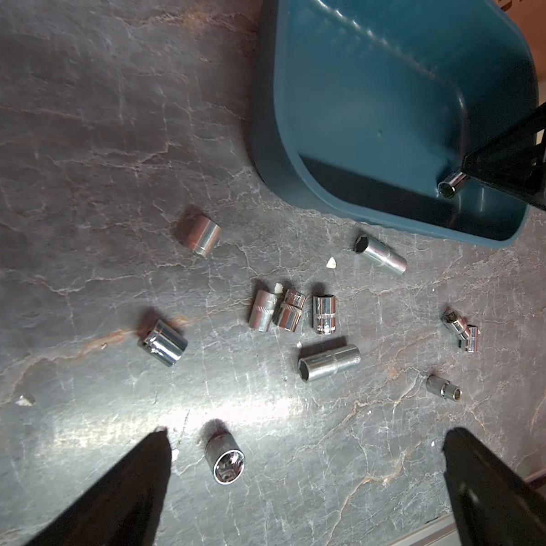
How far must I push the gripper forward so the fingertips line up with the fat chrome socket at pixel 324,302? 12.5 cm.
How far left/right must the TCP travel to sit in line with the fat chrome socket at pixel 324,302? 1.3 cm to the right.
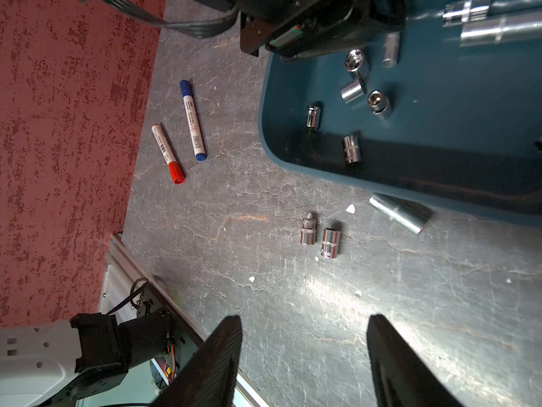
How far must I push the gripper forward so the fingertips line up with the red marker at pixel 174,170? 30.9 cm.
How far left/right must the TCP travel to sit in line with the blue marker at pixel 186,89? 19.8 cm to the left.
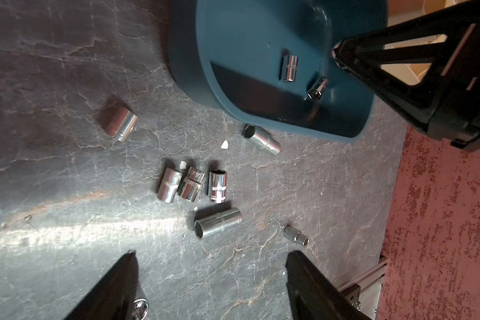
How far must I push the gripper forward so the fingertips line up with the fat chrome socket at pixel 217,176? 10.0 cm.
How far left/right must the TCP travel to sit in line with the fat chrome socket at pixel 217,176? 0.6 cm to the right.
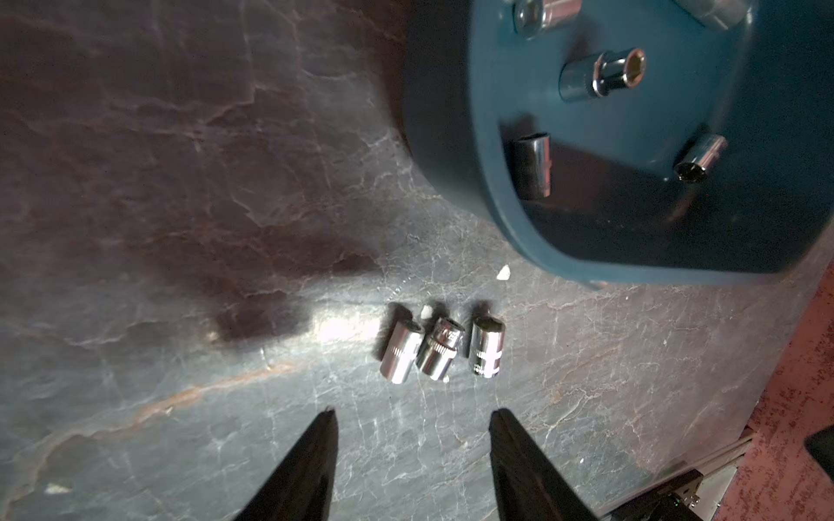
How far must I push the gripper forward so the fingertips line up with the short socket at pixel 406,337? 3.8 cm.
How far left/right must the TCP travel to sit in line with the short socket at pixel 406,337? 0.3 cm to the left.
